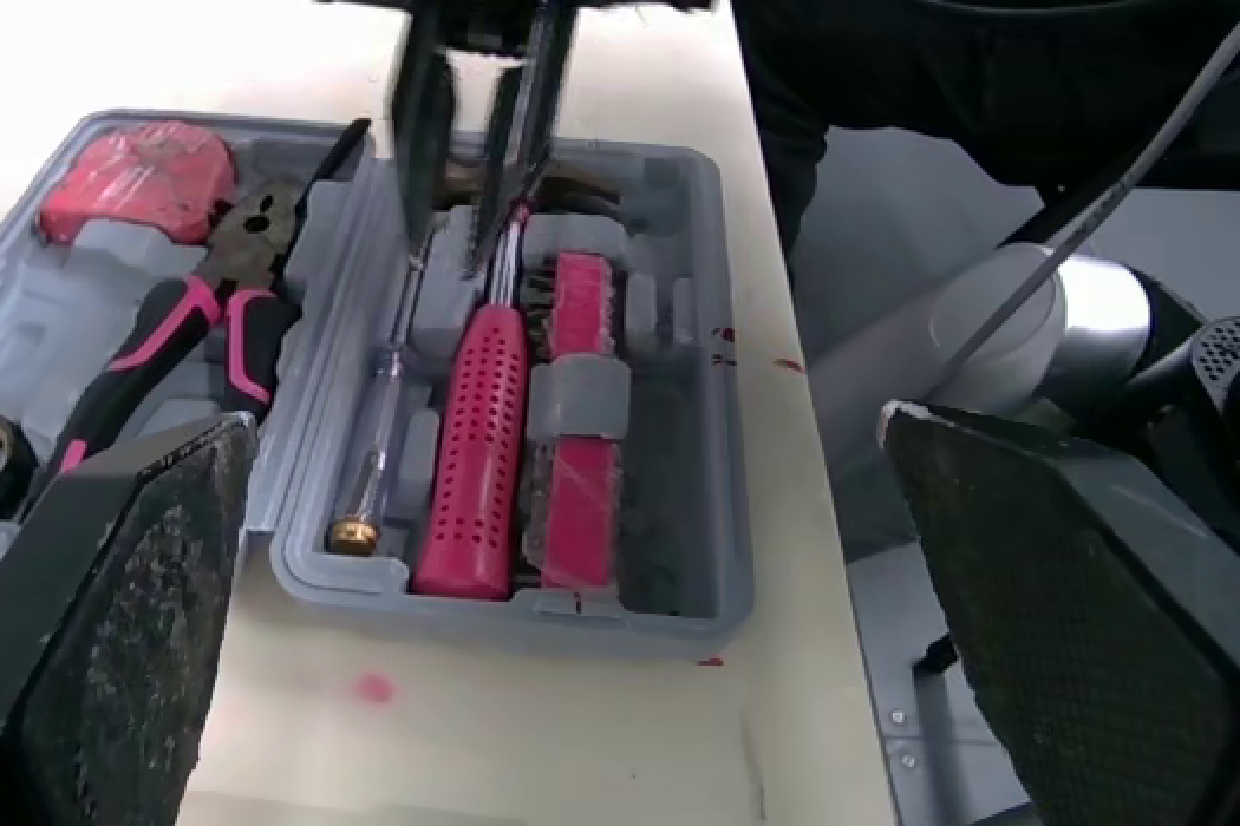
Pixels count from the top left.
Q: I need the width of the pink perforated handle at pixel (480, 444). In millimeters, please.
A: about 21 millimeters
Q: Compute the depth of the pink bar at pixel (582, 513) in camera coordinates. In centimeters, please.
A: about 23.9 centimeters
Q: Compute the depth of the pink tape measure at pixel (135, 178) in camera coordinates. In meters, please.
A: about 0.328 meters
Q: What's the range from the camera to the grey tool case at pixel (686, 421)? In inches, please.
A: about 10.5 inches
